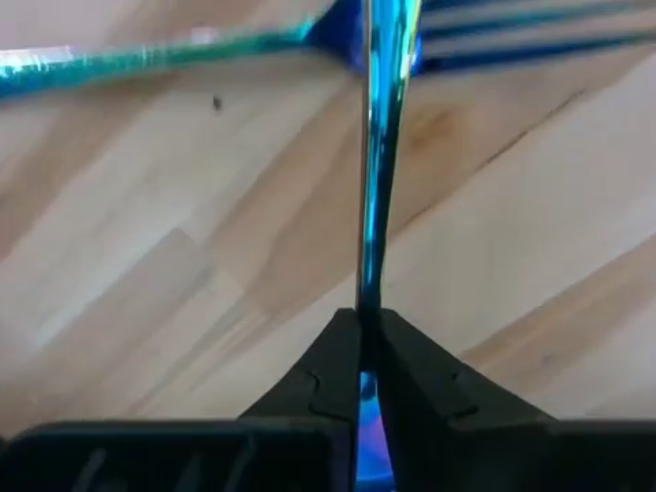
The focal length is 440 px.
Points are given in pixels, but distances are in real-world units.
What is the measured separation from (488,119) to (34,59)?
0.12m

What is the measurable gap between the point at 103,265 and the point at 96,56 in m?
0.06

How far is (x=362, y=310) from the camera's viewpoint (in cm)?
10.5

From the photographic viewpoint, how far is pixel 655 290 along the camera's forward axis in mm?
129

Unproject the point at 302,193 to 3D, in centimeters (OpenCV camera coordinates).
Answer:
(-0.7, -1.4, 12.1)

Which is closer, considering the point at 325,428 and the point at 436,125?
the point at 325,428

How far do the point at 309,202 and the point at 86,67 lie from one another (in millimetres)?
66

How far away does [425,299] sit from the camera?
133 millimetres

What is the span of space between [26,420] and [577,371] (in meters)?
0.19

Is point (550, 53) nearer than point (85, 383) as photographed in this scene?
Yes

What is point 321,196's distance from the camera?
0.12m

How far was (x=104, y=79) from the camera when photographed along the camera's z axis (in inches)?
4.39

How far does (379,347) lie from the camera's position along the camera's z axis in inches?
3.49

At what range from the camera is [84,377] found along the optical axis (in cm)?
15.0

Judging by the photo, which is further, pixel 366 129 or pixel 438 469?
pixel 366 129

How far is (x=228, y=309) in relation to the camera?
13.7cm

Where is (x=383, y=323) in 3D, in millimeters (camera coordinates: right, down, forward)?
(12, 17, 96)
